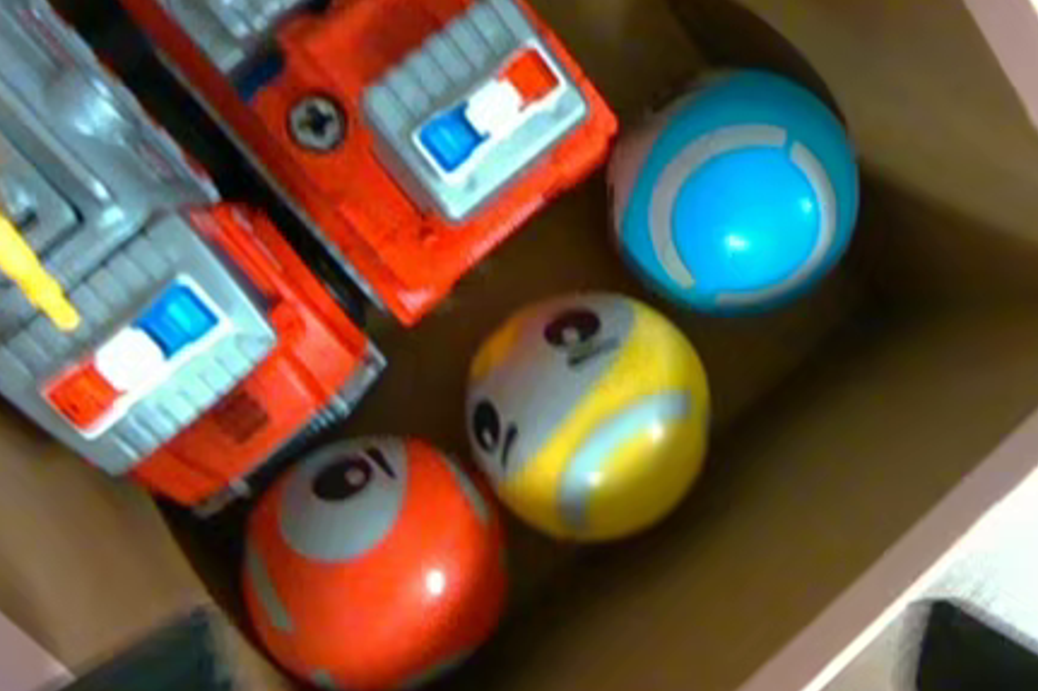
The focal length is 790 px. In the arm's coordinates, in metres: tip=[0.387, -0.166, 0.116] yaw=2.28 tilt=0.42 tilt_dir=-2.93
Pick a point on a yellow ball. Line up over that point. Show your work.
Yellow ball: pixel (588, 388)
Where the gripper would land: (499, 489)
Gap right in the picture: about 0.017 m
Gap up in the picture: about 0.023 m
Picture right, in the arm's axes = (cos(yaw), sin(yaw)) = (cos(2.28), sin(2.28)) = (-0.651, 0.759)
Picture up, in the arm's axes = (-sin(yaw), cos(yaw)) = (-0.759, -0.651)
Move = gap right * picture right + gap up * picture up = 0.017 * (-0.651, 0.759) + 0.023 * (-0.759, -0.651) = (-0.029, -0.002) m
New position = tip + move = (0.387, -0.166) + (-0.029, -0.002) = (0.358, -0.168) m
Length of the move = sqrt((-0.029)^2 + (-0.002)^2) = 0.029 m
Lined up to begin with (within 0.02 m)? 0.029 >= 0.02, so no
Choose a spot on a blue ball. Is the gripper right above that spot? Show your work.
Blue ball: pixel (733, 174)
Where the gripper would land: (499, 489)
Gap right in the picture: about 0.047 m
Gap up in the picture: about 0.069 m
Picture right, in the arm's axes = (cos(yaw), sin(yaw)) = (cos(2.28), sin(2.28)) = (-0.651, 0.759)
Picture up, in the arm's axes = (-sin(yaw), cos(yaw)) = (-0.759, -0.651)
Move = gap right * picture right + gap up * picture up = 0.047 * (-0.651, 0.759) + 0.069 * (-0.759, -0.651) = (-0.083, -0.009) m
New position = tip + move = (0.387, -0.166) + (-0.083, -0.009) = (0.304, -0.175) m
Length of the move = sqrt((-0.083)^2 + (-0.009)^2) = 0.083 m
Lined up (within 0.02 m)? 0.083 >= 0.02, so no
